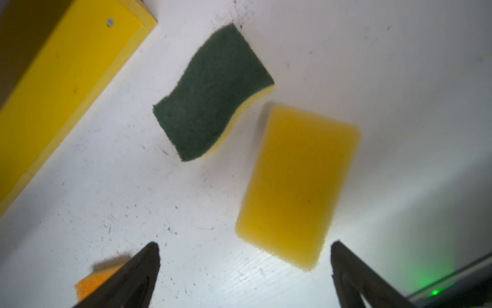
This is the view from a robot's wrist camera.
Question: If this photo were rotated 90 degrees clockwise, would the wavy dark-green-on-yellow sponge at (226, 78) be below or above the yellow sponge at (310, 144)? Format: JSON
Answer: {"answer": "above"}

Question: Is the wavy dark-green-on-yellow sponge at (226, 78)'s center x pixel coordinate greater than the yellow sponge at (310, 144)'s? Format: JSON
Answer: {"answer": "no"}

